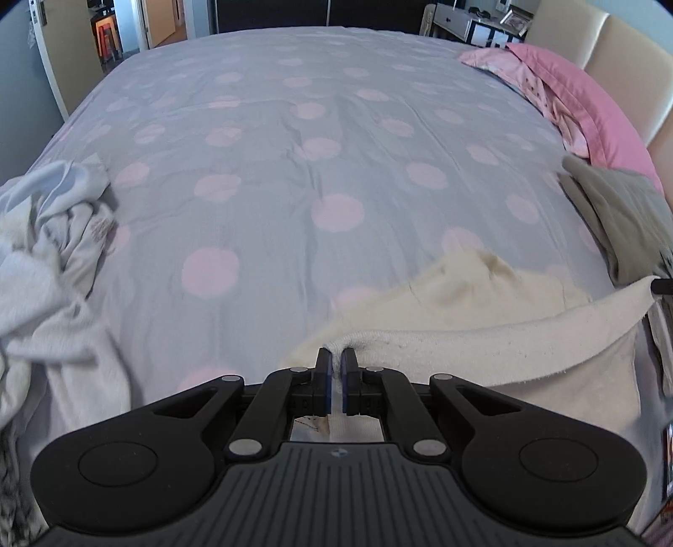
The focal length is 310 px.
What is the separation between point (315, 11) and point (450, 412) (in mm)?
2353

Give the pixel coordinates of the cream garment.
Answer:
(484, 333)

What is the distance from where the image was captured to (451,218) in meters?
0.43

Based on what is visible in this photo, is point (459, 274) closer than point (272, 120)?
Yes

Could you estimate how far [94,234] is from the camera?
315mm

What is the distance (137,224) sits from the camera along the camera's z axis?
14.84 inches

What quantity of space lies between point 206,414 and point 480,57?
1288 mm

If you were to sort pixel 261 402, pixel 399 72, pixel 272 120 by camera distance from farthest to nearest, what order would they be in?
pixel 399 72 → pixel 272 120 → pixel 261 402

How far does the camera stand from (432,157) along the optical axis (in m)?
0.51

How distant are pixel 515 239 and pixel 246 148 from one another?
459 mm

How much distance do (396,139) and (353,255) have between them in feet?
0.95

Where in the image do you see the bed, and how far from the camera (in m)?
(295, 168), 0.457 m

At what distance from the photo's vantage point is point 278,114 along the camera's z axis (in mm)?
547

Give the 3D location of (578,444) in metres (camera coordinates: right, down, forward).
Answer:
(0.055, 0.037, 0.049)

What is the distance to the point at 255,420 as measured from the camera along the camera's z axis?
71mm

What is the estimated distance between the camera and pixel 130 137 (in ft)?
1.64

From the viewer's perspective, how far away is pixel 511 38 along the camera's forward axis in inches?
43.51

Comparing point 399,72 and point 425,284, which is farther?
point 399,72

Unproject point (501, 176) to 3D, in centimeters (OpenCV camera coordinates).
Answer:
(30.9, -19.8, 51.5)
